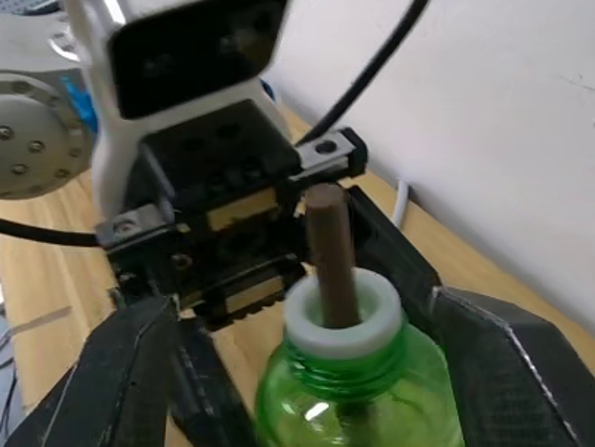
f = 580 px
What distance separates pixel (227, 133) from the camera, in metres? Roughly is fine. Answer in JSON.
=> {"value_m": 0.16}
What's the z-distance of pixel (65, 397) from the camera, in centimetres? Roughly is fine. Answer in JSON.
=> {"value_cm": 7}
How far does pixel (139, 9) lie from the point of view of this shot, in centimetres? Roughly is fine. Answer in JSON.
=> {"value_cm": 11}
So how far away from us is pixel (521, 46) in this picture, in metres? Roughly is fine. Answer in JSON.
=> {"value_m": 0.34}
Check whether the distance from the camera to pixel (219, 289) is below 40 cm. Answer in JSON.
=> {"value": true}
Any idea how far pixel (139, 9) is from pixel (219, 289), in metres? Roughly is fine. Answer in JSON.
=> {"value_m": 0.09}
